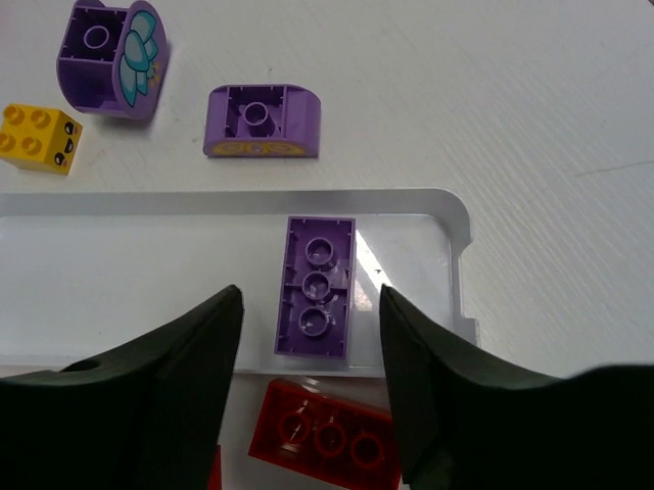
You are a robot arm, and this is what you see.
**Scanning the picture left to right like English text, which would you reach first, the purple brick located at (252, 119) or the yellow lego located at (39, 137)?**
the yellow lego

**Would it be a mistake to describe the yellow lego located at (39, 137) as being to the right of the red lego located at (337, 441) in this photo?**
yes

